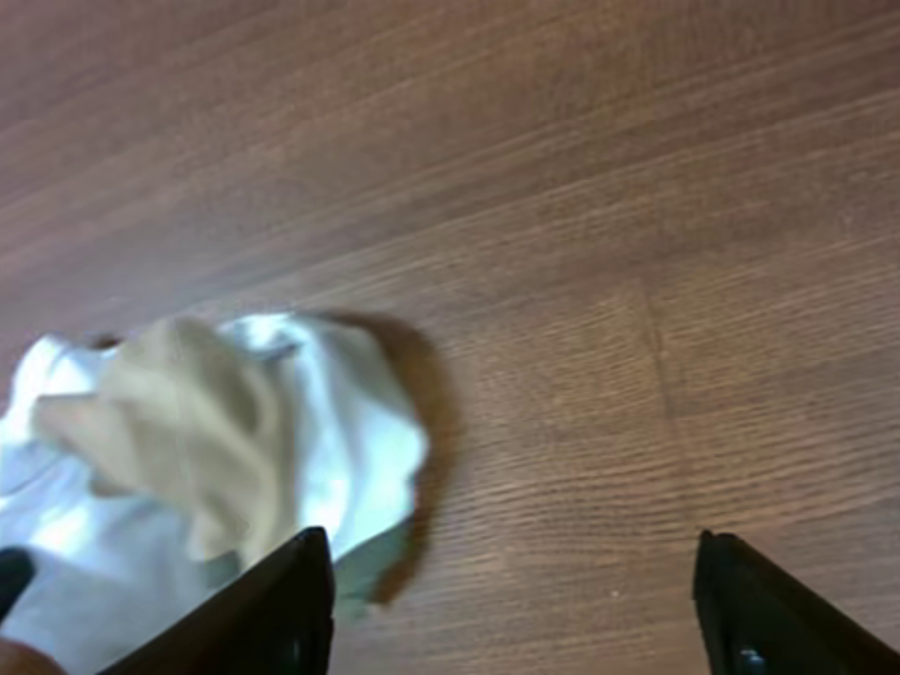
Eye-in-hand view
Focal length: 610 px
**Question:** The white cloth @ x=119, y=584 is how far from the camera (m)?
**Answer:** 0.271

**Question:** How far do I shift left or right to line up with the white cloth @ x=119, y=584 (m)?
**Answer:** 0.185 left

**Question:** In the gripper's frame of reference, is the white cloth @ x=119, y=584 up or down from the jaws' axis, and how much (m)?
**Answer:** 0.143 down

